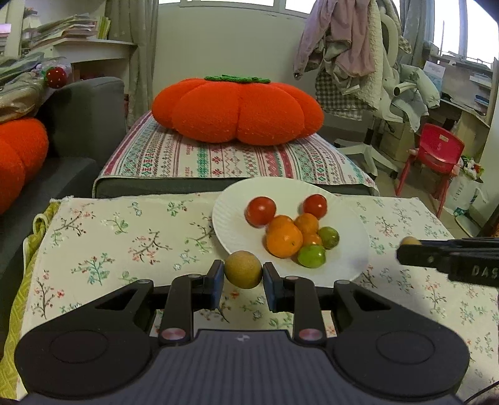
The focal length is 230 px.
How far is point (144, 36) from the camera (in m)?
1.224
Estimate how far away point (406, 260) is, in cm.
15.6
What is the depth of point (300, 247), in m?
0.273
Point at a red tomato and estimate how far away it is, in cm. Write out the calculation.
Location: (260, 210)
Edges: (252, 225), (268, 197)
Size in pixels = sqrt((268 - 252)^2 + (225 - 197)^2) = 32 px
Physical size: about 4.2 cm
Distance = focal length * physical size / size in pixels = 230 * 4.2 / 32 = 30.2 cm
